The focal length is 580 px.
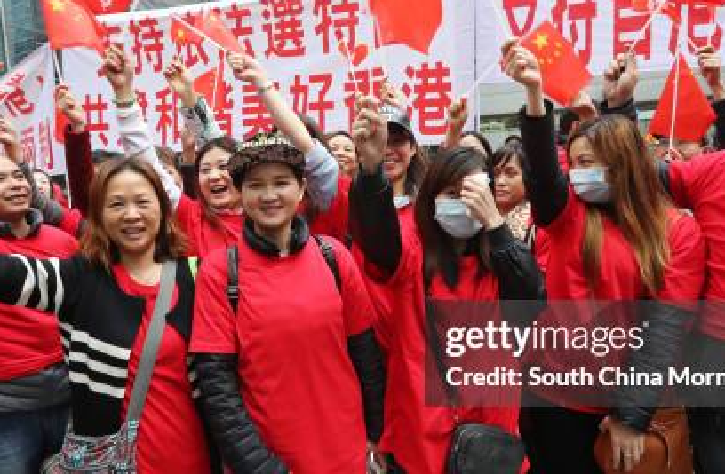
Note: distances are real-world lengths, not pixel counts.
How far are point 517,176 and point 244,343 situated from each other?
5.42ft

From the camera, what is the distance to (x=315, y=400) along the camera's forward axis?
1847mm

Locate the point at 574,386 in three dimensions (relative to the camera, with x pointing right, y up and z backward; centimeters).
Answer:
(75, -53, -211)

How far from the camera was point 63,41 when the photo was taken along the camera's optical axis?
293 centimetres

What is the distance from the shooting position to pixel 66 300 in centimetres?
173

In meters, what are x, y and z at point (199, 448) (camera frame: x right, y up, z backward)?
(-0.54, -0.70, -1.87)

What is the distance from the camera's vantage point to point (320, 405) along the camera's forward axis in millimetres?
1856

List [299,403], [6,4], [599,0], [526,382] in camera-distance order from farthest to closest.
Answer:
[6,4]
[599,0]
[526,382]
[299,403]

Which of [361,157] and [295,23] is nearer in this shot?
[361,157]

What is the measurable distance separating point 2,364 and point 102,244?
0.75 meters

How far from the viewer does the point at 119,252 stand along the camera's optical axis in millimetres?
1884

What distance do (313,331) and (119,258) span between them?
70cm

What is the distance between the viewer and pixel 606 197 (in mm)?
2063

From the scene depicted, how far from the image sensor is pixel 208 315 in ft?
5.84

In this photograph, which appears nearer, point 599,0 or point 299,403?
point 299,403

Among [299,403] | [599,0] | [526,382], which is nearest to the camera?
[299,403]

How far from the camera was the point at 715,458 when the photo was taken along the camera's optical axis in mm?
1870

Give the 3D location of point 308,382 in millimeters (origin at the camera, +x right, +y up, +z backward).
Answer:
(-176, -465, -1833)

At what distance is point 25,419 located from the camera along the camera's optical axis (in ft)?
7.12

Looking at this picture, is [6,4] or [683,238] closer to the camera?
[683,238]

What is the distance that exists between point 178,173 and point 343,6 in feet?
6.35

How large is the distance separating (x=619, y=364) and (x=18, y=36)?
1669 centimetres

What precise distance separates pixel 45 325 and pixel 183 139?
1540 mm
